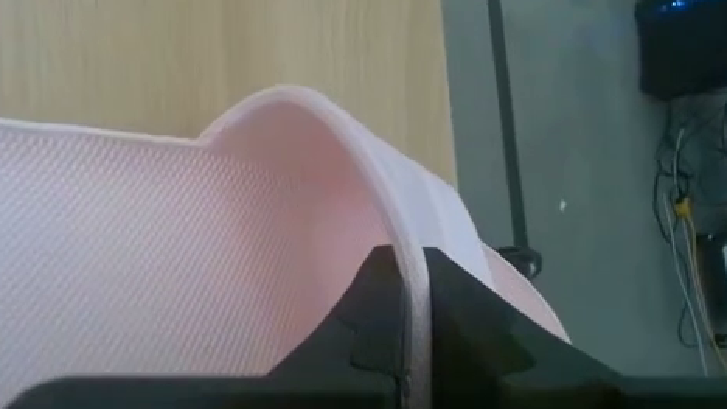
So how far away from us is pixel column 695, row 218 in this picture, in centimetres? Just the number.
260.3
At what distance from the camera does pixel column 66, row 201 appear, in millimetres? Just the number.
119
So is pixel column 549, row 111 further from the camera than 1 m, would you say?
yes
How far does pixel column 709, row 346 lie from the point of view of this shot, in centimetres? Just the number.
260.6
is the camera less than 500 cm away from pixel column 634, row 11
yes
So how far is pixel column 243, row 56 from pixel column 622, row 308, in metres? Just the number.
2.315
